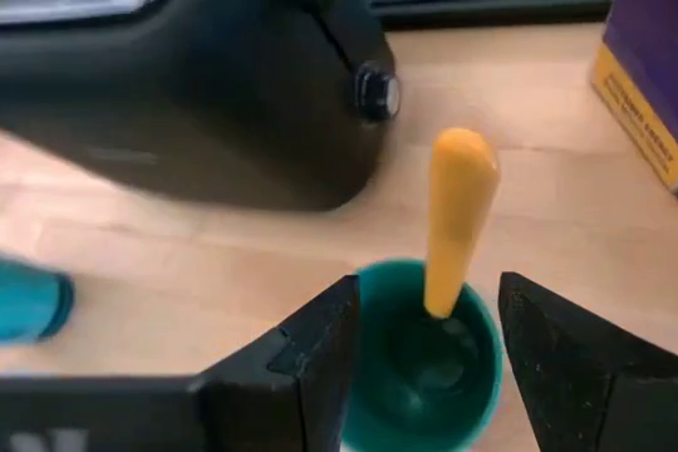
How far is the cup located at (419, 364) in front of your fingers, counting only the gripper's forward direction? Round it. ~3in
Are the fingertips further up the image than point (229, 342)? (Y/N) Y
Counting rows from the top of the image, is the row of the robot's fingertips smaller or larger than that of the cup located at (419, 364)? smaller
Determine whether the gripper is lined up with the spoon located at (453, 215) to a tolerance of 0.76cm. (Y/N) N
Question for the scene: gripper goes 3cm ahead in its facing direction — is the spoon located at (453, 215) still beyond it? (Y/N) N
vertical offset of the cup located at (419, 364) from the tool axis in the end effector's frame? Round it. down by 4in
